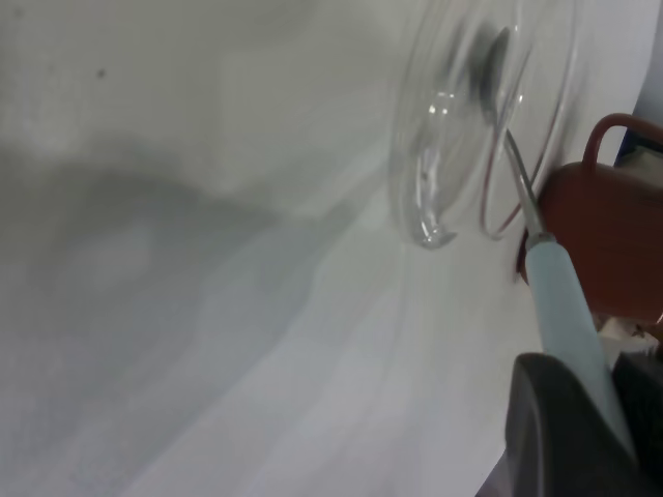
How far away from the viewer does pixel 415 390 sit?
11.33 inches

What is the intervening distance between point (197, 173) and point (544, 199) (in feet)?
1.107

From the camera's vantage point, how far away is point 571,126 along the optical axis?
422mm

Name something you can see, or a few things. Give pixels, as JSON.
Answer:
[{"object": "pale handle", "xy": [569, 312]}]

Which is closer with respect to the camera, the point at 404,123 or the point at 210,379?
the point at 210,379

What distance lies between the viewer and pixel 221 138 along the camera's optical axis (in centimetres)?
10.1

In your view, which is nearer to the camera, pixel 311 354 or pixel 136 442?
pixel 136 442

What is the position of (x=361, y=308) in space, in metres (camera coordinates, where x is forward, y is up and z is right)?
(0.185, -0.015, 0.007)

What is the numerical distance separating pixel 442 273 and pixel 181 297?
0.538 ft

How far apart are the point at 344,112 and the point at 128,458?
79 mm

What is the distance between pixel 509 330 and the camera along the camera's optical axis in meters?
0.494

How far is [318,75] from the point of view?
0.394 ft

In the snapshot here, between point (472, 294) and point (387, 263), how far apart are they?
0.475ft

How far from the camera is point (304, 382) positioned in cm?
16.8

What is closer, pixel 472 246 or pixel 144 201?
pixel 144 201

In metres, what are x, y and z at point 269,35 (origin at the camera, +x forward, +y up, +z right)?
(0.103, 0.036, -0.011)

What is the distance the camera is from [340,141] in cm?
13.7

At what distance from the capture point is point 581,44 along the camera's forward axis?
1.171ft
